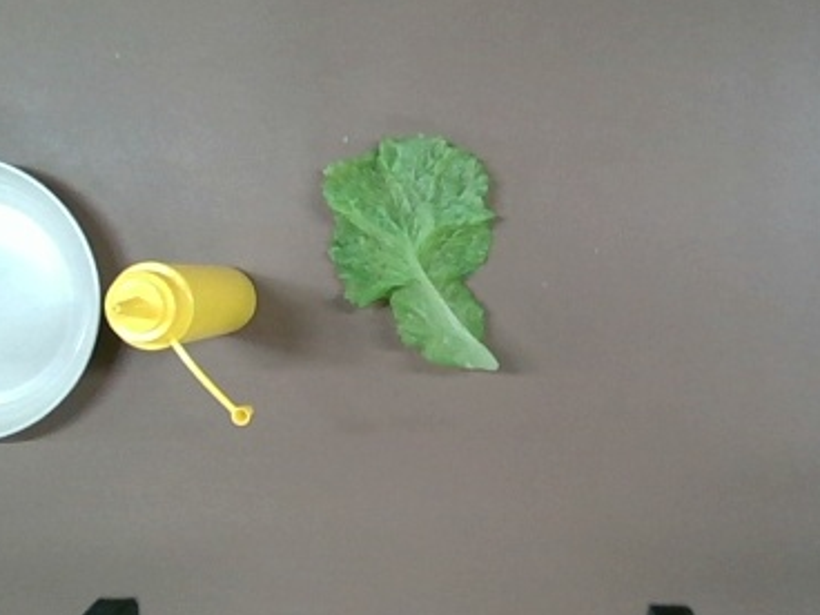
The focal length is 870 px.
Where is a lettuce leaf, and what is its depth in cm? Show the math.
Position in the image: (411, 208)
Endpoints: (406, 139), (413, 346)
Span in the image = √((413 − 406)² + (346 − 139)²) = 207 px
Physical span ≈ 14.0 cm
Distance = focal length × physical span ÷ span in the image = 870 × 14.0 ÷ 207 = 58.8 cm
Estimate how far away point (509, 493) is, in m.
0.604
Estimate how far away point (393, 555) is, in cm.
61.0
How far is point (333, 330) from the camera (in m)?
0.603
